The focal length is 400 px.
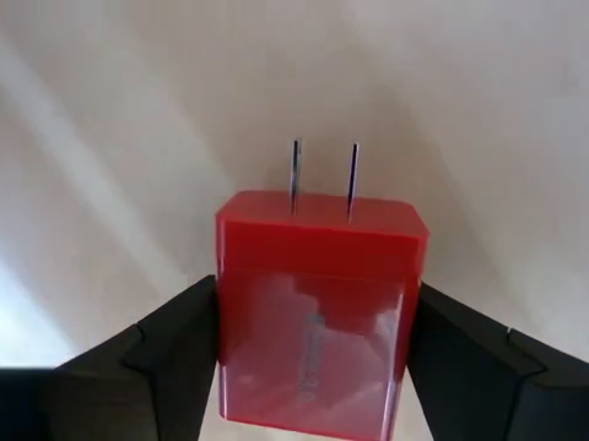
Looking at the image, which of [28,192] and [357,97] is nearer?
[357,97]

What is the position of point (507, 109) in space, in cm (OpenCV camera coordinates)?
(5.0, -2.6, 9.7)

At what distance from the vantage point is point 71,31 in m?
0.109

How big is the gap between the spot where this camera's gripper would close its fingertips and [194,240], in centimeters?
4.0

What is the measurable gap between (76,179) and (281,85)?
0.240 feet

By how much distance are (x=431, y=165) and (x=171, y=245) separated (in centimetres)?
8.0

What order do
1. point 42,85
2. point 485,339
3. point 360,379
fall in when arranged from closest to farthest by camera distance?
point 485,339, point 360,379, point 42,85

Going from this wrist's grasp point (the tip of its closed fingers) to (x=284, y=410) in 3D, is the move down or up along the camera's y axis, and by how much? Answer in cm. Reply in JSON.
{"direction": "down", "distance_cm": 2.7}

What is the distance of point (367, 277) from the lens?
0.084 meters

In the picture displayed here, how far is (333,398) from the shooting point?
94 mm

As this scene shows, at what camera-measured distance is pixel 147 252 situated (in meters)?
0.127

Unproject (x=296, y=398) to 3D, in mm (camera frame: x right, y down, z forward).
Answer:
(0, 43, 95)

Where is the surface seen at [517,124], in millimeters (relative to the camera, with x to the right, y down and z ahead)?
(53, -23, 98)

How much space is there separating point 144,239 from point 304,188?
2.19 inches

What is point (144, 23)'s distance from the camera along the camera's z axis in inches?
4.14

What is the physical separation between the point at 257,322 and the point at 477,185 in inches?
2.56

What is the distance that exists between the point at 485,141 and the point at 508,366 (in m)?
0.058

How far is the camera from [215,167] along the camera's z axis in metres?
0.114

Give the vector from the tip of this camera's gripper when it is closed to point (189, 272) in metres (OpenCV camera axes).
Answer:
(-0.037, -0.003, 0.017)

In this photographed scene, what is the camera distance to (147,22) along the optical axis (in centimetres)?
10.5

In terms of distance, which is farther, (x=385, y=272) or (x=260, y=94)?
(x=260, y=94)

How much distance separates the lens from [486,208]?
105 mm

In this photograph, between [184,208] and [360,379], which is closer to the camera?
[360,379]

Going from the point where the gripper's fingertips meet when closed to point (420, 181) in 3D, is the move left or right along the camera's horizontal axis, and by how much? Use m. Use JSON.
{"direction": "right", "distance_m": 0.029}

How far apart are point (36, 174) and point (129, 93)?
46 millimetres

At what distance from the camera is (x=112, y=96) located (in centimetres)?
11.3

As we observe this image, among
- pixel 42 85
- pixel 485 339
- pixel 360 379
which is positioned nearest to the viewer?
pixel 485 339
